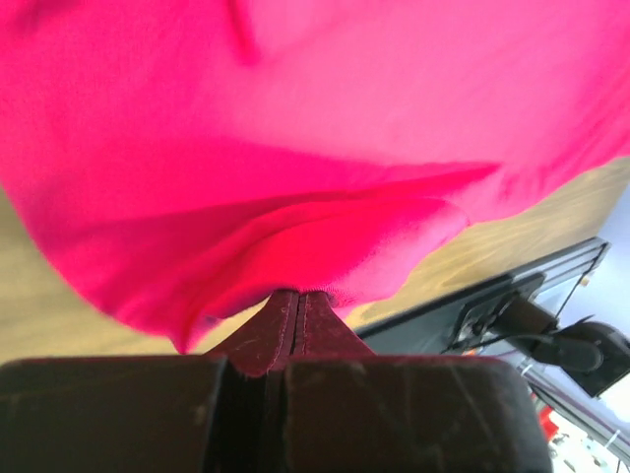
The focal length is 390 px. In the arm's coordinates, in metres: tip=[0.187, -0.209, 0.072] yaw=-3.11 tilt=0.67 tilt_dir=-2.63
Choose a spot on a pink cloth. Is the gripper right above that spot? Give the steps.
Pink cloth: pixel (207, 155)
Going straight down, the gripper lands at: (232, 216)
Gap right in the image ≈ -0.008 m
Gap up in the image ≈ 0.034 m
Image right, in the arm's axes = (cos(yaw), sin(yaw)) = (cos(-3.11), sin(-3.11)) = (-1.000, -0.032)
Image up, in the arm's axes = (-sin(yaw), cos(yaw)) = (0.032, -1.000)
Move = gap right * image right + gap up * image up = -0.008 * (-1.000, -0.032) + 0.034 * (0.032, -1.000) = (0.009, -0.034) m
Goal = tip + move = (0.187, -0.209) + (0.009, -0.034) = (0.196, -0.243) m
Length of the move = sqrt(0.009^2 + (-0.034)^2) = 0.035 m
Lined up (within 0.02 m)? 0.035 >= 0.02, so no
